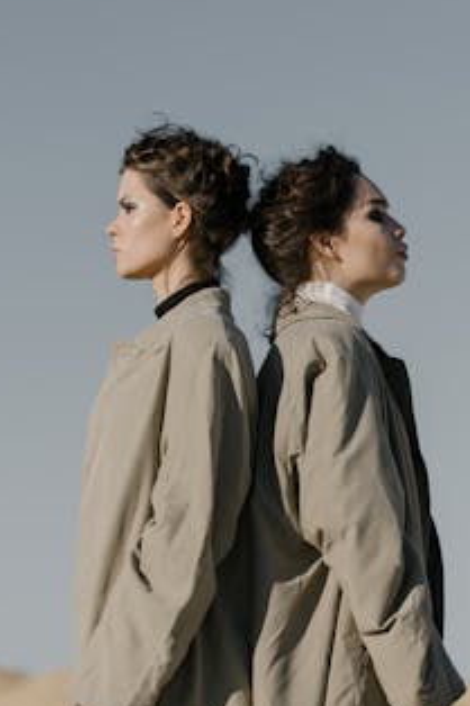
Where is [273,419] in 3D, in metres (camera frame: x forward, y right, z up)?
(4.60, 0.09, -0.15)

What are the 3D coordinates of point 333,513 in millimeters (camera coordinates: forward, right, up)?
(4426, 216, -350)

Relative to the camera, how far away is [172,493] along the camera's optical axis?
14.6ft

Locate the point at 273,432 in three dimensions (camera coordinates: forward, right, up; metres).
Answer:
(4.59, 0.09, -0.18)

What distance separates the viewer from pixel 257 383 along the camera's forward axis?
15.5 ft

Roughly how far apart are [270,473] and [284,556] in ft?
0.62

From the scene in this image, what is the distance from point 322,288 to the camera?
4.78 m

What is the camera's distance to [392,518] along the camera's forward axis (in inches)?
174

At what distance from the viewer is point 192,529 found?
4386mm

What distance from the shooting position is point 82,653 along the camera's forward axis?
4.57m

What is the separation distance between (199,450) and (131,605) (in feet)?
1.21

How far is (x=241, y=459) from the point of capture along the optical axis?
4484 mm

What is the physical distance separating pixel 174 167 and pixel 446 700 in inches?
54.0

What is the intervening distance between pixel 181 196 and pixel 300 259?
322 mm

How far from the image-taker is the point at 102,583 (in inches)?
180

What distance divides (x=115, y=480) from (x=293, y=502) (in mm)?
403

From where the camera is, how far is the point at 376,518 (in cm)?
441

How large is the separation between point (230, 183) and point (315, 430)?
0.67 meters
